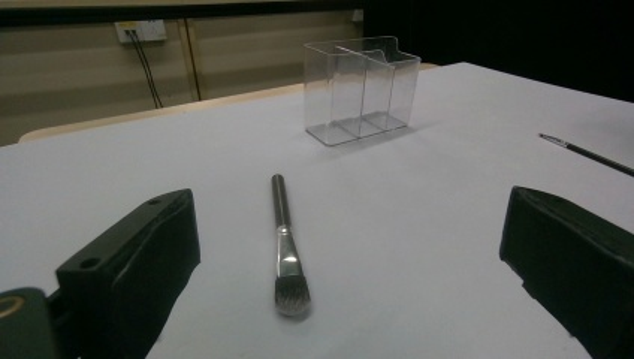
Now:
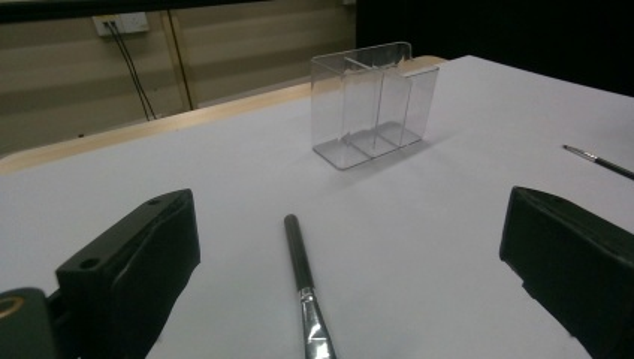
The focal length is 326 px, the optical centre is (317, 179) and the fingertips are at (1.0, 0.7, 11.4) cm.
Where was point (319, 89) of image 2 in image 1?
[311, 72]
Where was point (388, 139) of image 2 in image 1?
[375, 124]
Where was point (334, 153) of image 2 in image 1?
[323, 133]
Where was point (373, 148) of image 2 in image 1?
[359, 130]
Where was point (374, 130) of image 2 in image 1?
[362, 117]
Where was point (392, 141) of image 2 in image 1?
[379, 125]
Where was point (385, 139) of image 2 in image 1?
[372, 124]
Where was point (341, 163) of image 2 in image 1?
[329, 141]
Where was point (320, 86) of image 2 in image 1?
[313, 69]
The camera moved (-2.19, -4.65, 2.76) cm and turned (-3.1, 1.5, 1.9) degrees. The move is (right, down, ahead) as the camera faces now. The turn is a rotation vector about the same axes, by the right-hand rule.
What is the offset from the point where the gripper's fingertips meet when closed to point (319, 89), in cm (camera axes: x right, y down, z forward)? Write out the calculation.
In image 1: (311, 72)
Lens distortion: small
With the camera's turn undone = (311, 72) rotated by (3.1, -1.5, -1.9) degrees = (298, 52)
Parallax in y = 52 - 89 = -37 px
Pixels from centre = 52 - 179 = -127 px
Depth = (focal length * move down - pixels from centre * move ahead) / parallax = (326 * (-4.65) - (-127) * 2.76) / (-37) = (-1515.9 - (-350.52)) / (-37) = -1165.38 / (-37) = 31.5 cm
Right of the camera: about 0.2 cm
Down from the camera: about -8.9 cm
From the fingertips = (right, down, depth) - fingertips = (0.2, -8.9, 31.5) - (1.0, 0.7, 11.4) = (-0.8, -9.6, 20.1) cm
Is that point where the fingertips would close? no
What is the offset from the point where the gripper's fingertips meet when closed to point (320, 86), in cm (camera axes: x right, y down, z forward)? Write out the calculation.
In image 1: (313, 69)
Lens distortion: small
With the camera's turn undone = (313, 69) rotated by (3.1, -1.5, -1.9) degrees = (300, 49)
Parallax in y = 49 - 86 = -37 px
Pixels from centre = 49 - 179 = -130 px
Depth = (focal length * move down - pixels from centre * move ahead) / parallax = (326 * (-4.65) - (-130) * 2.76) / (-37) = (-1515.9 - (-358.8)) / (-37) = -1157.1 / (-37) = 31.3 cm
Right of the camera = (x - centre x) * depth / focal length = (320 - 317) * 31.3 / 326 = 0.3 cm
Down from the camera = (y - centre y) * depth / focal length = (86 - 179) * 31.3 / 326 = -8.9 cm
From the fingertips = (right, down, depth) - fingertips = (0.3, -8.9, 31.3) - (1.0, 0.7, 11.4) = (-0.7, -9.6, 19.9) cm
Is that point where the fingertips would close? no
